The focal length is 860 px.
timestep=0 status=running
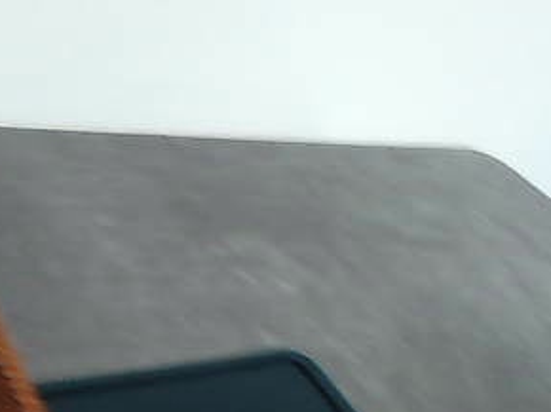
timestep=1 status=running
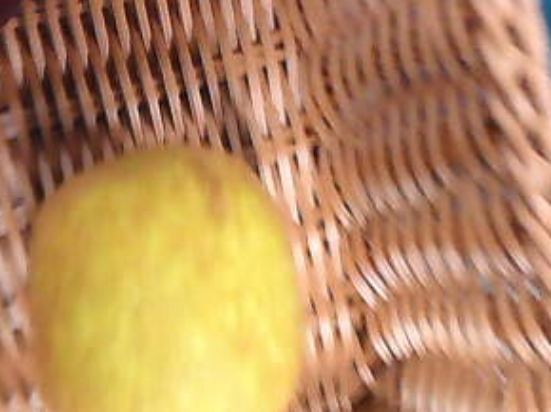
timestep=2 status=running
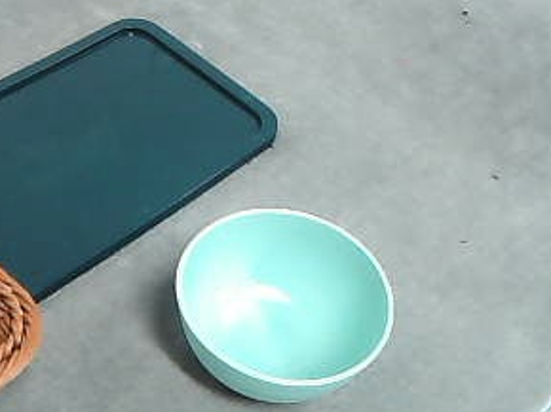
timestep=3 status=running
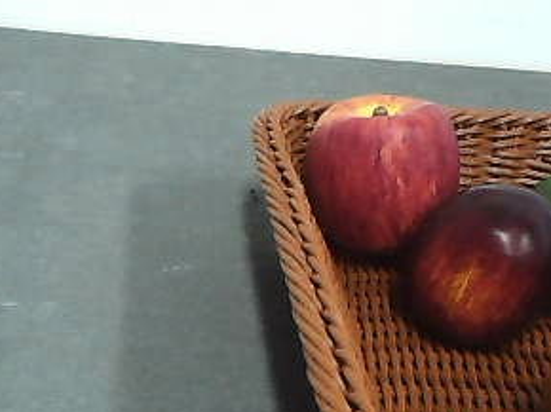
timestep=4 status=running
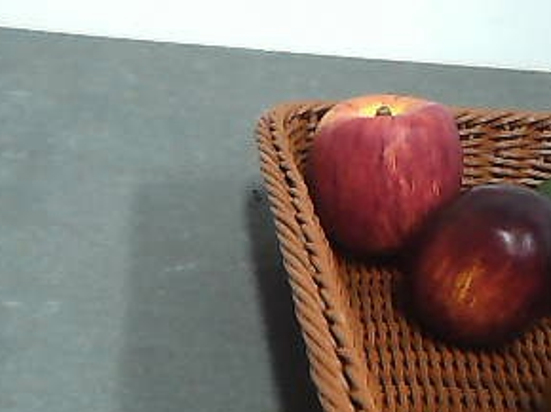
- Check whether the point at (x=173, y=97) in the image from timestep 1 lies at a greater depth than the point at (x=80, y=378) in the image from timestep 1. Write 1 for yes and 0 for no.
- 1
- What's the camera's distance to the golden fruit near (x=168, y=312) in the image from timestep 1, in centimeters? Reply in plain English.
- The camera is separated from the golden fruit near (x=168, y=312) in the image from timestep 1 by 16.3 centimeters.
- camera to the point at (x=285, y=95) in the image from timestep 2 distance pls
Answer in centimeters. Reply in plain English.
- The range from the camera to the point at (x=285, y=95) in the image from timestep 2 is 66.5 centimeters.
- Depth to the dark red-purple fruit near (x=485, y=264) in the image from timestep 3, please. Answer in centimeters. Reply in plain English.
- The dark red-purple fruit near (x=485, y=264) in the image from timestep 3 is at a depth of 32.7 centimeters.
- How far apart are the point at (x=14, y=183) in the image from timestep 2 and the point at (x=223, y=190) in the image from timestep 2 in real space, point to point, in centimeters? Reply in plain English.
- Straight-line distance, the point at (x=14, y=183) in the image from timestep 2 to the point at (x=223, y=190) in the image from timestep 2: 13.7 centimeters.
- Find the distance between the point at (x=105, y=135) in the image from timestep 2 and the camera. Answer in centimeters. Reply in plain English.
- Relative to the camera, the point at (x=105, y=135) in the image from timestep 2 sits at a depth of 59.5 centimeters.
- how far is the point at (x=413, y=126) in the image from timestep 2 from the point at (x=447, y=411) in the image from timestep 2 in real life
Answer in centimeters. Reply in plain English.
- The direct distance between the point at (x=447, y=411) in the image from timestep 2 and the point at (x=413, y=126) in the image from timestep 2 works out to 24.6 centimeters.
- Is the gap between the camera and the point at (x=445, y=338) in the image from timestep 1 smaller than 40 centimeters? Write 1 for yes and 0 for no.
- 1
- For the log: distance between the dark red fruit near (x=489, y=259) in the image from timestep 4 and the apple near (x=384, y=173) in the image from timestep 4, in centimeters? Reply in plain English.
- A string stretched from the dark red fruit near (x=489, y=259) in the image from timestep 4 to the apple near (x=384, y=173) in the image from timestep 4 would measure 6.5 centimeters.
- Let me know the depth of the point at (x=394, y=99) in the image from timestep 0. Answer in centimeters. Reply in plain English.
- Relative to the camera, the point at (x=394, y=99) in the image from timestep 0 sits at a depth of 112.6 centimeters.
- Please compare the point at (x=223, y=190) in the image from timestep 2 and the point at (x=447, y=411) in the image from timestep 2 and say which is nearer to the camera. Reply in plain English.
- Of the point at (x=223, y=190) in the image from timestep 2 and the point at (x=447, y=411) in the image from timestep 2, the shallower in depth is the point at (x=447, y=411) in the image from timestep 2.
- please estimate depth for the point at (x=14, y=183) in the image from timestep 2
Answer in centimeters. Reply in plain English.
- The estimated depth of the point at (x=14, y=183) in the image from timestep 2 from the camera is 55.1 centimeters.
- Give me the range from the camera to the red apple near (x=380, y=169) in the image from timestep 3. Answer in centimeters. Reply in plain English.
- From where the picture was taken, the red apple near (x=380, y=169) in the image from timestep 3 is about 37.2 centimeters away.
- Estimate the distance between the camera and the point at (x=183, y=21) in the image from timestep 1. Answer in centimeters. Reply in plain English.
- The camera is separated from the point at (x=183, y=21) in the image from timestep 1 by 21.3 centimeters.
